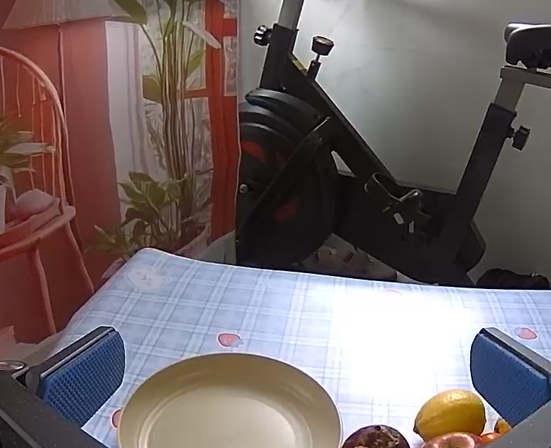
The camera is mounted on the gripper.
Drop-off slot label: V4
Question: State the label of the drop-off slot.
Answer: V4

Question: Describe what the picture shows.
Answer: A round cream plate and some fruit-like items sit on a table with a pale blue checked cloth between two blue gripper pads, with a black exercise bike and a red backdrop showing plants and a chair behind.

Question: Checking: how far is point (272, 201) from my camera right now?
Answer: Roughly 1.45 meters

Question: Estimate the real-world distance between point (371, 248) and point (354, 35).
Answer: Roughly 0.61 meters

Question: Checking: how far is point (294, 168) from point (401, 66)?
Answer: Roughly 0.43 meters

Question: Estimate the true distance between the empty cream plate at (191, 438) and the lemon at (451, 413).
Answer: Roughly 0.23 meters

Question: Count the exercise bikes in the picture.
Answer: There is one exercise bike.

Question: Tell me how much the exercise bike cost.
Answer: I can't tell the exercise bike's price from a photo.

